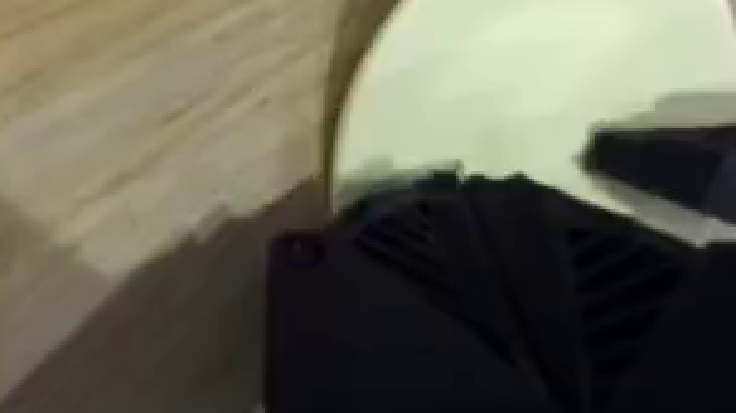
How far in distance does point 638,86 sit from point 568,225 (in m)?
0.053

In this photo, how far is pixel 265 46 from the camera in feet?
0.550

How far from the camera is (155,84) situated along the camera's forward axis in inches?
5.63

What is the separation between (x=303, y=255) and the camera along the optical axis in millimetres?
163

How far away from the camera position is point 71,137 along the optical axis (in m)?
0.129

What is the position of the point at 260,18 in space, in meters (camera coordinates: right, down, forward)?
(-0.020, -0.034, 0.165)

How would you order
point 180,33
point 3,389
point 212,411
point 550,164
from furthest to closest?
point 550,164 > point 212,411 > point 180,33 > point 3,389

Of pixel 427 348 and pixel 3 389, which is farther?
pixel 427 348

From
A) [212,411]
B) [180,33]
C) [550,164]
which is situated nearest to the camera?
[180,33]

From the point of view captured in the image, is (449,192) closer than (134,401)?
No

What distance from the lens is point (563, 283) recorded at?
16.9cm

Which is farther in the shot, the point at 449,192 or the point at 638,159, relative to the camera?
the point at 638,159

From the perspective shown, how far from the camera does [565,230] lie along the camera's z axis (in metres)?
0.178

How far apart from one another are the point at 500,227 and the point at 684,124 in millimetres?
79

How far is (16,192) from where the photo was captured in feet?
0.399

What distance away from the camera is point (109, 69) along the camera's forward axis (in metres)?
0.134

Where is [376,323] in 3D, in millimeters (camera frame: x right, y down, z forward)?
(1, 19, 150)

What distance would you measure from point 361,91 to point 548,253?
0.049 metres

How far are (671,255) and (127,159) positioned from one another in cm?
9.8

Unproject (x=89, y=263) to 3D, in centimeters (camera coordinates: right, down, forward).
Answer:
(-4.2, 0.9, 13.6)

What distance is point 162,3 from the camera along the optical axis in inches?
5.58

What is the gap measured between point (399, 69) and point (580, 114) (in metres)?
0.048
